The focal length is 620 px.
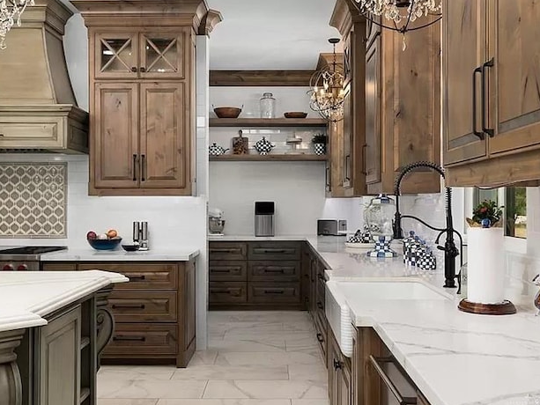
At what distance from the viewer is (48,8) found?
16.2ft

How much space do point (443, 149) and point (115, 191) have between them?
3.54 meters

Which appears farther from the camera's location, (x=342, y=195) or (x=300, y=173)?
(x=300, y=173)

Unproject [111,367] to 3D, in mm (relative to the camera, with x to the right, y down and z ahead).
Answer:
(-1237, 1288, 4842)

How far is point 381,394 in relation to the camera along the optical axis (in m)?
2.05

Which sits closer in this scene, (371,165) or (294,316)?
(371,165)

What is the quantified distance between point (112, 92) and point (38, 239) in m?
1.44

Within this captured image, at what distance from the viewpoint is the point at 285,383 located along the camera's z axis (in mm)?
4474

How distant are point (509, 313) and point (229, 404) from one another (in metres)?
2.43

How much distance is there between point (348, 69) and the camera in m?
4.92

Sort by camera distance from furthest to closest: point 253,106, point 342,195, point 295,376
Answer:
point 253,106
point 342,195
point 295,376

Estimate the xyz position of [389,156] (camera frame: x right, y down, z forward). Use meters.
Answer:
(0.71, -0.28, 3.70)

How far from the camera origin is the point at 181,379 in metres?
4.57

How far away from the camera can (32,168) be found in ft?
17.7

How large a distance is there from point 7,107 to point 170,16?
1469 millimetres

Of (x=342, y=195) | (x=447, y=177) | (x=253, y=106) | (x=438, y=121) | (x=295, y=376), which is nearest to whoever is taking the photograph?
(x=447, y=177)

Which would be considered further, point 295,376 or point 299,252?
point 299,252

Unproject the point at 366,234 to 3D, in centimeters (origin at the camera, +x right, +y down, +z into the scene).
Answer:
(84, 28, 539)

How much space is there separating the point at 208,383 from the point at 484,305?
9.35 feet

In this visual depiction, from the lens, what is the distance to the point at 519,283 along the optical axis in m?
2.35

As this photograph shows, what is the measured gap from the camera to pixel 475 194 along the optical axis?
3208 mm

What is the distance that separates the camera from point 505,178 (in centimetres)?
154

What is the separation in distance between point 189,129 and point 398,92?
2.05 m
